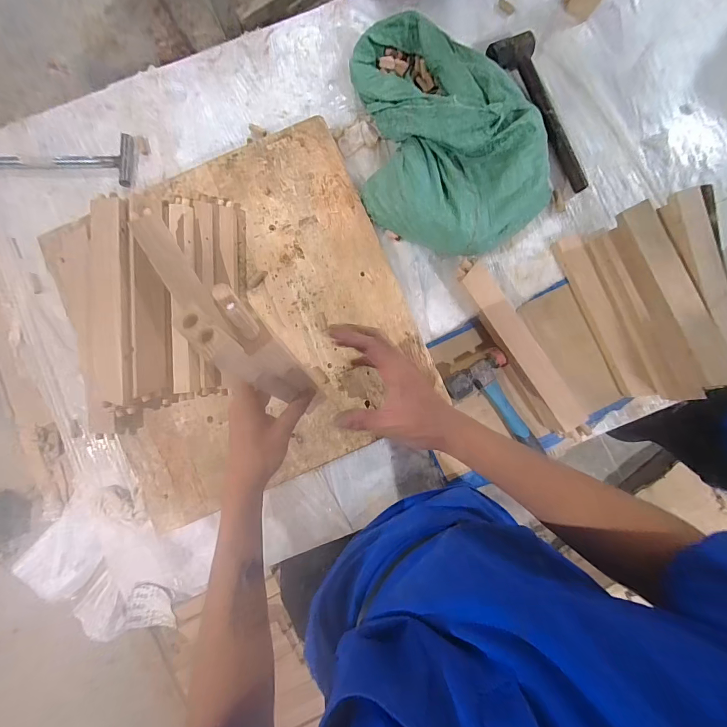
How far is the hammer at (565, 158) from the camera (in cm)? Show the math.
Edges: (497, 40), (588, 185)
True size across the line of sight ≈ 33.6 cm
Size in pixels = sqrt((588 - 497)^2 + (185 - 40)^2) = 171 px
Focal length ≈ 350 px
Depth = focal length * true size / size in pixels = 350 * 33.6 / 171 = 68.8 cm
